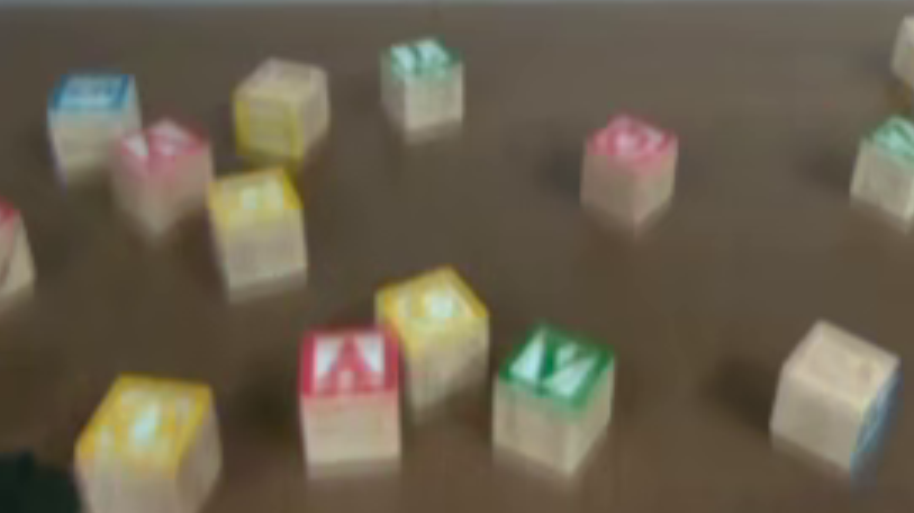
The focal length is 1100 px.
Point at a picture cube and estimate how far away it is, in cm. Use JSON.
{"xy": [558, 372], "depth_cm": 35.4}
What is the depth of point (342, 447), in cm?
35.0
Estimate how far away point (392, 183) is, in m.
0.49
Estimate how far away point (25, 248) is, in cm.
41.0
